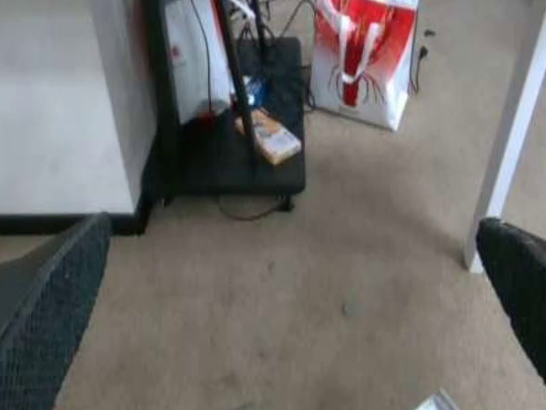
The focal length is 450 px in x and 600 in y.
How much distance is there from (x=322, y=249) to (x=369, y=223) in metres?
0.138

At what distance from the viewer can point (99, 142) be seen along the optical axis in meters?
0.964

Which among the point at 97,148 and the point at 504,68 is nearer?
the point at 97,148

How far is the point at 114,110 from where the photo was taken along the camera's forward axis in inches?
37.07

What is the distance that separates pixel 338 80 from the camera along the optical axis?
1.329 metres

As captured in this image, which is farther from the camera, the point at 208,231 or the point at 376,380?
the point at 208,231

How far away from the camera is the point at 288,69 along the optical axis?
1426 millimetres

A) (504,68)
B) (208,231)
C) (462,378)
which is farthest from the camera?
(504,68)

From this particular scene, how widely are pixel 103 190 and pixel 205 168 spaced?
25.0cm

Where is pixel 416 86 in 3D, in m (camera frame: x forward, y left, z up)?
(1.517, -0.481, 0.299)

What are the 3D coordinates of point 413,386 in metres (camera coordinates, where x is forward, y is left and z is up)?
(0.818, -0.255, -0.248)

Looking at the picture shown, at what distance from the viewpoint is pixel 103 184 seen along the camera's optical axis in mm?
1020

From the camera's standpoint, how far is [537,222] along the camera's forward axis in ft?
3.517

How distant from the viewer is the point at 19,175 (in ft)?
3.306

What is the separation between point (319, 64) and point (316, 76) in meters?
0.030

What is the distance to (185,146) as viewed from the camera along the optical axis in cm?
117.4

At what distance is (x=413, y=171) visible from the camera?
1220 millimetres

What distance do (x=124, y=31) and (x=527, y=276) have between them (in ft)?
3.322

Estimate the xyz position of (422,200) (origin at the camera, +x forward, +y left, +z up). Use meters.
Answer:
(1.148, -0.378, 0.008)

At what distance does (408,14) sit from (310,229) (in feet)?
1.681

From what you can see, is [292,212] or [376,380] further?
[292,212]

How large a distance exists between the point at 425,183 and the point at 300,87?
42.8 centimetres

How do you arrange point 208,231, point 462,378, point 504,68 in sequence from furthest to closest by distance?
point 504,68 > point 208,231 > point 462,378
